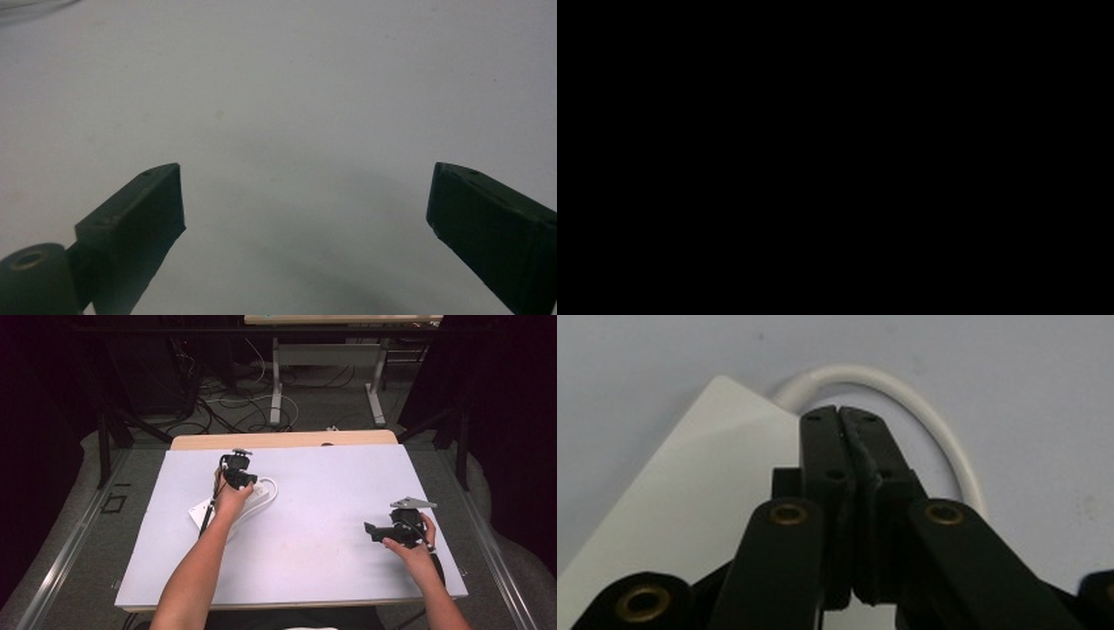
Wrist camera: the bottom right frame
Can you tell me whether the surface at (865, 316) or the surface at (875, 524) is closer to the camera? surface at (875, 524)
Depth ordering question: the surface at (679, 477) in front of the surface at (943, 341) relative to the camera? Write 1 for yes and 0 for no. 1
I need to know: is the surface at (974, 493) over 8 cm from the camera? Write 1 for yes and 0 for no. 1
